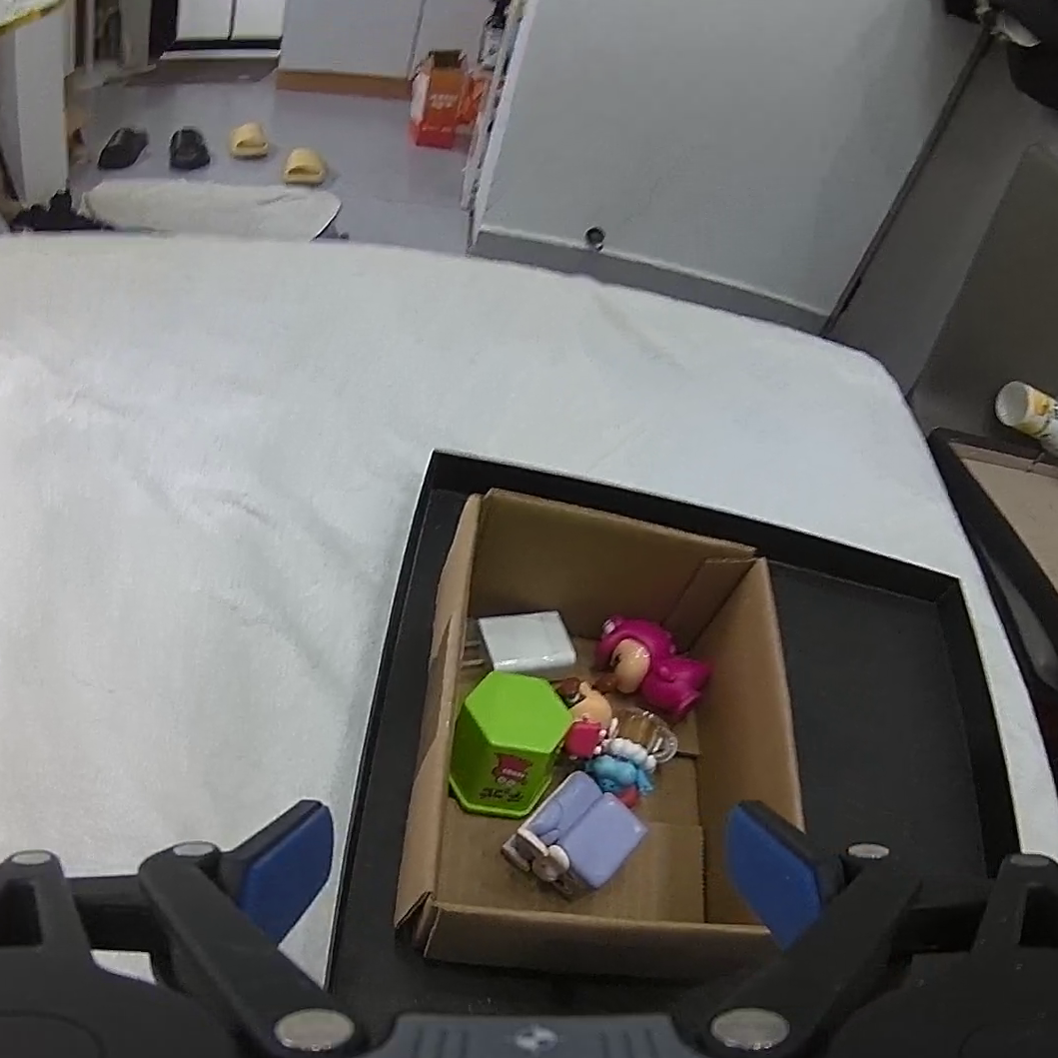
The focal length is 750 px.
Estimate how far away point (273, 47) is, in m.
2.15
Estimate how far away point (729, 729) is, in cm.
37.0
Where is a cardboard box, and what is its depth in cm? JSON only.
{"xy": [750, 688], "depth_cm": 35.6}
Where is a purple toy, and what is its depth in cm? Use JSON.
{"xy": [584, 838], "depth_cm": 31.2}
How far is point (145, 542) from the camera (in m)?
0.41
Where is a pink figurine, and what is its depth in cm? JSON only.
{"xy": [650, 666], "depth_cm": 39.4}
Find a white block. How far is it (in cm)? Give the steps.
Location: (526, 639)
Edge pixels: (486, 651), (572, 642)
Span in the image = sqrt((572 - 486)**2 + (651 - 642)**2) = 86 px
True span ~ 4.7 cm
Depth = focal length * true span / span in the image = 750 * 4.7 / 86 = 41.0 cm
